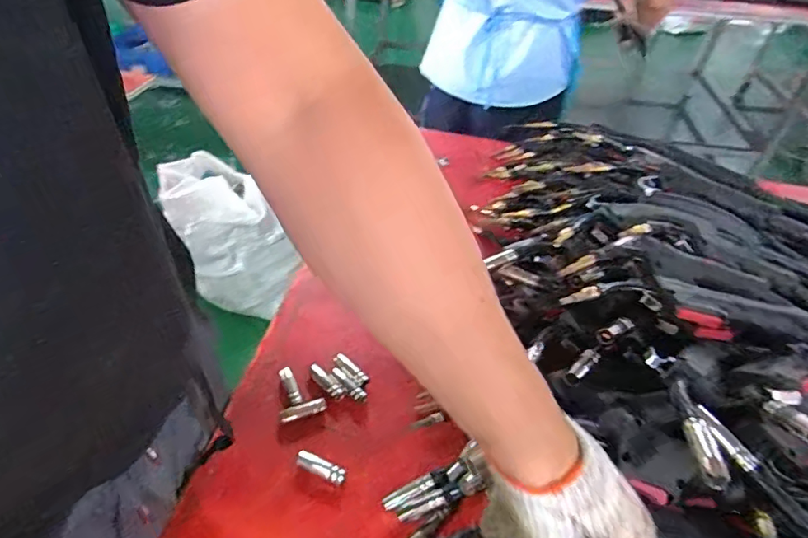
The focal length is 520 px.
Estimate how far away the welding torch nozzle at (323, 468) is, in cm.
55.0
